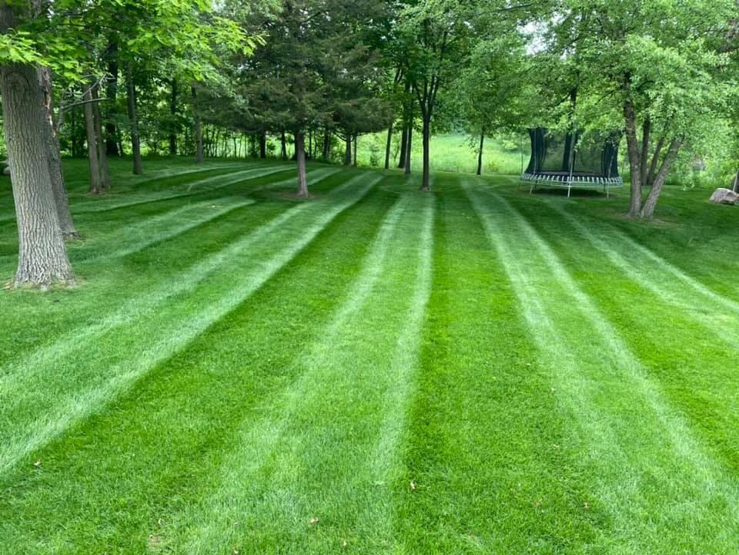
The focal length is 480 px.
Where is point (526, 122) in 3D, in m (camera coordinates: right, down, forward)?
(5.98, -5.89, 18.19)

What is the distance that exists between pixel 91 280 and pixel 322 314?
118 inches

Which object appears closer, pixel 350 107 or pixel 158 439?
pixel 158 439

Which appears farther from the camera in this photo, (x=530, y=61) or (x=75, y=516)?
(x=530, y=61)

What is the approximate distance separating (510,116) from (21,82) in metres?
17.5

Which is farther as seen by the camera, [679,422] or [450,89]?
[450,89]

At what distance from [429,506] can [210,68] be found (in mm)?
6615

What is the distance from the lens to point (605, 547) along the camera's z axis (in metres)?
2.46

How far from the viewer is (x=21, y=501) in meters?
2.54

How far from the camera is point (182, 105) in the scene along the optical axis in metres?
25.6

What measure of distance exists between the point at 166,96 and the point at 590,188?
22.8 metres

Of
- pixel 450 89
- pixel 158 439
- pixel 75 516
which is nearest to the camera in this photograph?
pixel 75 516

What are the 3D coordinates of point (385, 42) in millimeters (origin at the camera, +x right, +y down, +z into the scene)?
(522, -7752, 15758)

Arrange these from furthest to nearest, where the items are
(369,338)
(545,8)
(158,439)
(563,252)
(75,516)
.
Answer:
1. (545,8)
2. (563,252)
3. (369,338)
4. (158,439)
5. (75,516)

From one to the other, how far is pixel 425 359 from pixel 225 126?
11.1 m

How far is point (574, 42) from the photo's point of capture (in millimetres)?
11289

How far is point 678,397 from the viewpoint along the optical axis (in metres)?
3.96

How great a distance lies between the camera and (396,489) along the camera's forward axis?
9.12 ft

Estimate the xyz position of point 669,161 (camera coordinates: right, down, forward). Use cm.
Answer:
(695, -269, 1105)

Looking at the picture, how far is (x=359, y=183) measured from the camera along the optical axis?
18.6 m

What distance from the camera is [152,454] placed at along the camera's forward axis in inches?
116

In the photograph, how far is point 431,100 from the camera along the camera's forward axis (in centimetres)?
1697

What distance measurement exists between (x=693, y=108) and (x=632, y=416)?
26.5 feet
